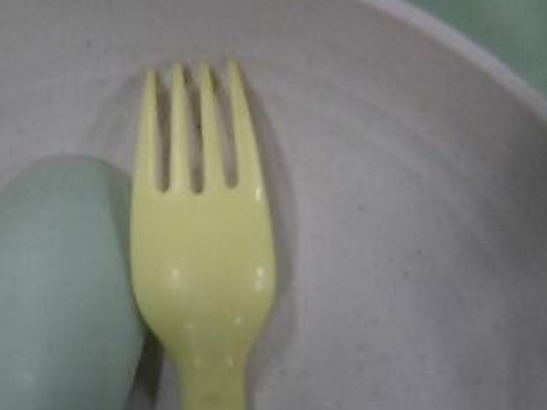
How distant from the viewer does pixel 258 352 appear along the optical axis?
15.8cm

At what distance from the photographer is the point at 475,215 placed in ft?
0.51

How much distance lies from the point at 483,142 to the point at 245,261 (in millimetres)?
45

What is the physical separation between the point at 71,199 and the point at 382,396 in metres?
0.07

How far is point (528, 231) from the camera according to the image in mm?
151

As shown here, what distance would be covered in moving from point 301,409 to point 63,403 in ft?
0.15

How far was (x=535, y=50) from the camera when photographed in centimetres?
16.1

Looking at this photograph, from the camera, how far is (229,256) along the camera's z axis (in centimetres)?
14.4

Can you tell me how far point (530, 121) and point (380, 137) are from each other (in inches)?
1.04

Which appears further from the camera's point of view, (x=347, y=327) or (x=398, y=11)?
(x=347, y=327)

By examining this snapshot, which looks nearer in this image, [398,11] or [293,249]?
[398,11]

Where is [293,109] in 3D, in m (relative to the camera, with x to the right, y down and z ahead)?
(0.004, -0.017, 0.153)

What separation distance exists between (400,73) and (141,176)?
0.05 m

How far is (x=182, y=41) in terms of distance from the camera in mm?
145

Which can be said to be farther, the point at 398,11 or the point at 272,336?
the point at 272,336

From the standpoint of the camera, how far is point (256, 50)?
0.480 feet

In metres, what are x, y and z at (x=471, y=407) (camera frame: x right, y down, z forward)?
(0.038, 0.039, 0.161)

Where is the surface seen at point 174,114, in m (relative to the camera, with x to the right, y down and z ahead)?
(-0.018, -0.016, 0.148)

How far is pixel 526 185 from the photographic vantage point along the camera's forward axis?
5.77 inches

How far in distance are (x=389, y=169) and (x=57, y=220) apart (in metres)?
0.06

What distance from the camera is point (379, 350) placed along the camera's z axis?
16.0 cm
